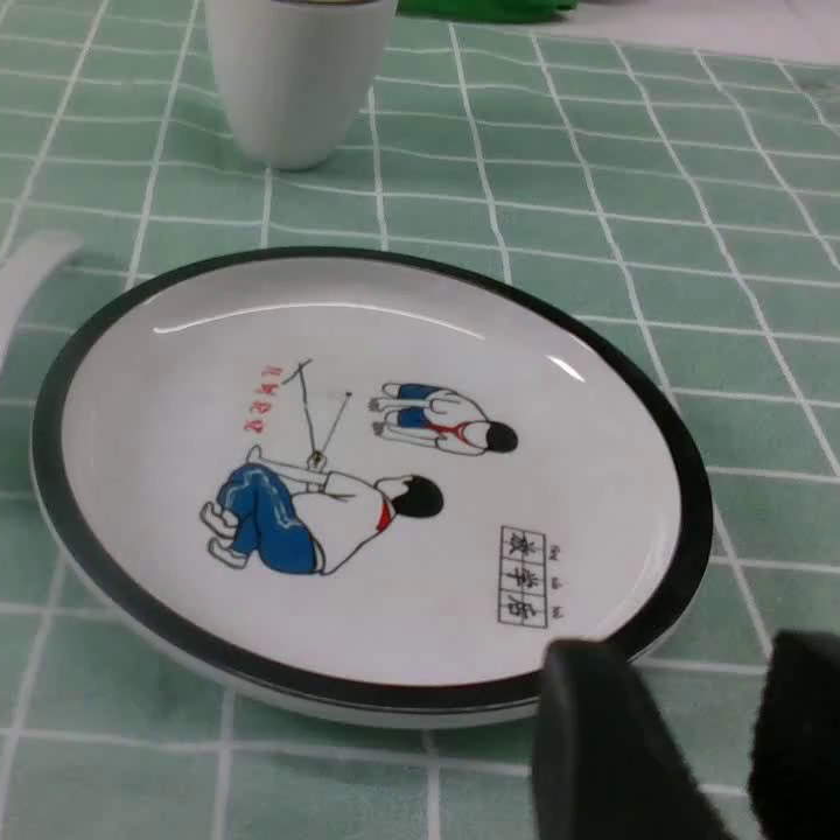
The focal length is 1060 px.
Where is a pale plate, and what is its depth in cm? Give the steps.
Position in the image: (375, 610)
Edge pixels: (35, 421), (706, 555)
Apparent span = √((706 − 35)² + (555 − 421)²) = 684 px
Real span ≈ 18.4 cm
Depth = focal length × real span / apparent span = 1060 × 18.4 / 684 = 28.5 cm
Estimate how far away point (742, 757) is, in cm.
25.7
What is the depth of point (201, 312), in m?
0.349
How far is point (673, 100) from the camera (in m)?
0.543
